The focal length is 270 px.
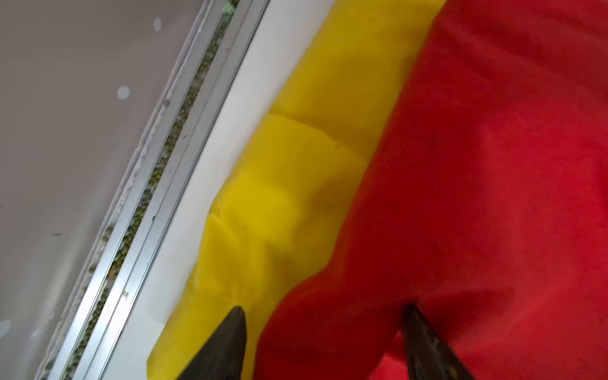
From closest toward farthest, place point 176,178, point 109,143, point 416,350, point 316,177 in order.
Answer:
point 416,350 < point 316,177 < point 109,143 < point 176,178

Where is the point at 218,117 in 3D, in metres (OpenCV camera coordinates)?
(-0.057, -0.046, 0.182)

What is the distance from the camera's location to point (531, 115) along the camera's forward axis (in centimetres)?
8.6

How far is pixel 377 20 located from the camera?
0.449 ft

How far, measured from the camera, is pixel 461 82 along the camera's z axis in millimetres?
90

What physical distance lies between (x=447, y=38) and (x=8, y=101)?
194 millimetres

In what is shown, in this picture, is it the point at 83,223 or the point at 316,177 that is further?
the point at 83,223

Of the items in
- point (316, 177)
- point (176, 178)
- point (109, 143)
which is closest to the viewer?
point (316, 177)

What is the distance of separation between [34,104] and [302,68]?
0.448 feet

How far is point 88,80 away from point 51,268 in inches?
5.28

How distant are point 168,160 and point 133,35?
9.2 centimetres

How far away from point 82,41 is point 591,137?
9.25 inches

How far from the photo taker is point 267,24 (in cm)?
17.2

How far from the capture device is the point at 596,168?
90 millimetres

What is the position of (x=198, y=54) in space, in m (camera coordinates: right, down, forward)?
(-0.088, -0.107, 0.224)

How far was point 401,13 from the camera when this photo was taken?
0.14 m

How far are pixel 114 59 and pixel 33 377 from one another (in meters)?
0.26

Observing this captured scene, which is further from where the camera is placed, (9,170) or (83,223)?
(83,223)

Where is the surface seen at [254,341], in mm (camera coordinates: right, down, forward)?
(-26, 76, 155)

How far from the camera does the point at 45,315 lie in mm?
231

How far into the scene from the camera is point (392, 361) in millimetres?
120

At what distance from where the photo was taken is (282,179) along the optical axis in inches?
5.87

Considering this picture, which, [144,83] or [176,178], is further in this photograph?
[176,178]
